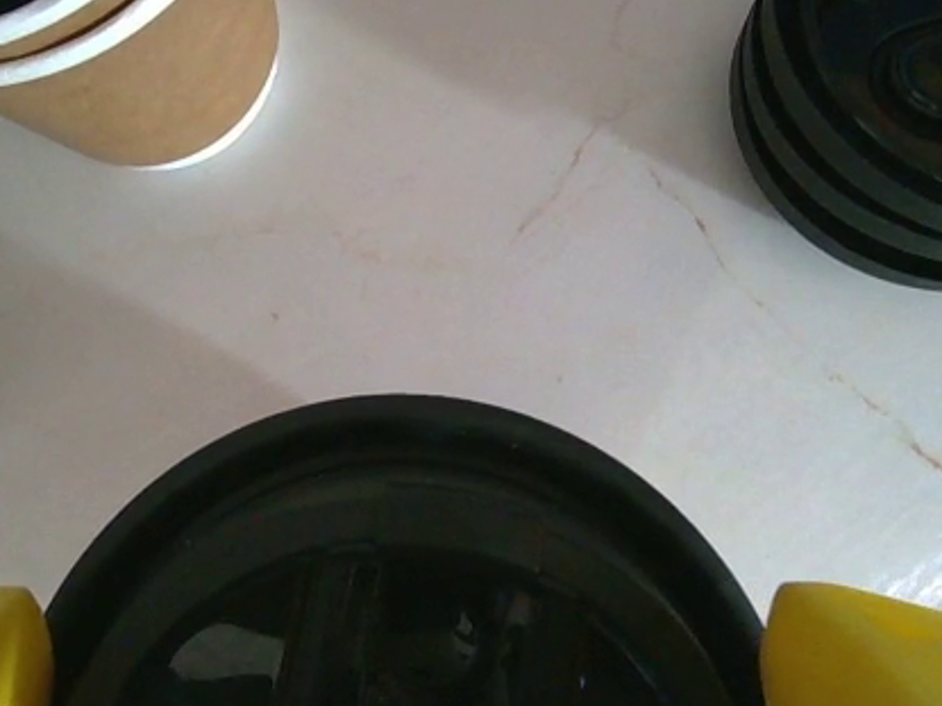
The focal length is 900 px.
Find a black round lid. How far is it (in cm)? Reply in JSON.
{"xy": [396, 620], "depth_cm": 8.4}
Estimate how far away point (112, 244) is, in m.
0.225
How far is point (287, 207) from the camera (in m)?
0.224
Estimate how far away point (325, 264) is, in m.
0.221
